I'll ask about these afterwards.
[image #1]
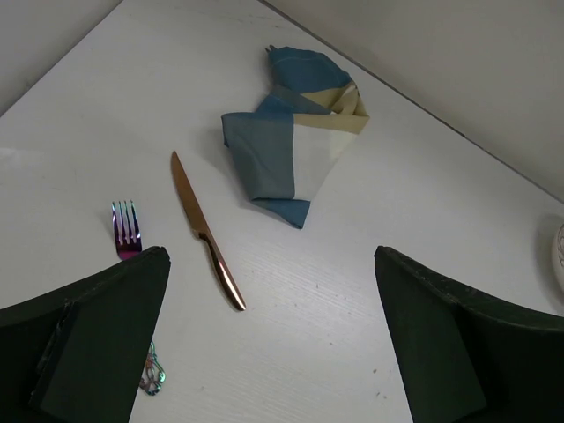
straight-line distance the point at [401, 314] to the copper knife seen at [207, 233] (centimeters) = 32.3
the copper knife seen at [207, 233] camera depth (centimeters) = 41.3
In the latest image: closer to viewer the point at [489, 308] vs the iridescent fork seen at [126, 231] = point at [489, 308]
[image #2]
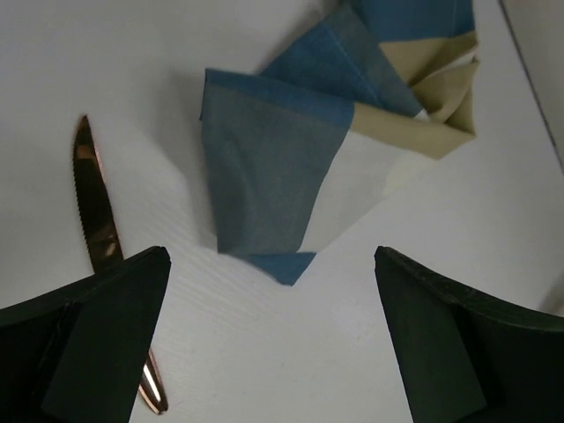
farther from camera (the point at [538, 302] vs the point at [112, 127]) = point at [538, 302]
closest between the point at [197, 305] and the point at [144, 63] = point at [144, 63]
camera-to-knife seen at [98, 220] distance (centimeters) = 21.4
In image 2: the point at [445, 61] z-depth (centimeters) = 28.3
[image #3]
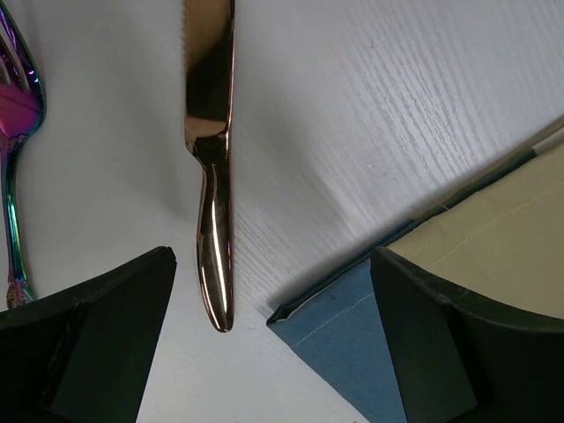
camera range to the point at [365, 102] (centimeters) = 14.4
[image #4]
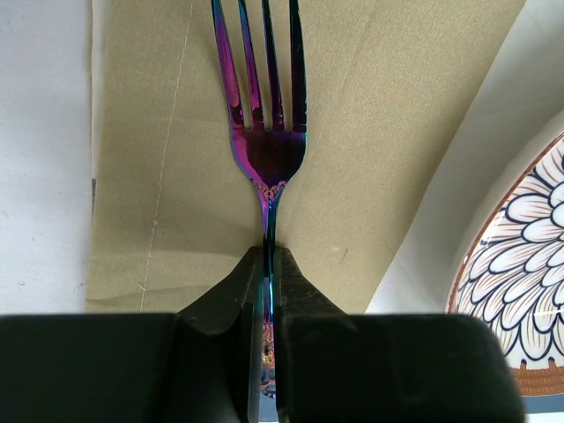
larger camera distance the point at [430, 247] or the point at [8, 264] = point at [430, 247]
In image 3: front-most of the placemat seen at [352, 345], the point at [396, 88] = point at [396, 88]
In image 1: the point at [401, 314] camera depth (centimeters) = 11.9
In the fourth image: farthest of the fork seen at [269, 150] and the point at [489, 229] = point at [489, 229]
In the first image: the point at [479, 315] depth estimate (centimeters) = 7.5
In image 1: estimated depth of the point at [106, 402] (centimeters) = 9.8
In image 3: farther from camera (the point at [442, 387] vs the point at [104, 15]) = point at [104, 15]
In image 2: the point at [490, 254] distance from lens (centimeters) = 43.8
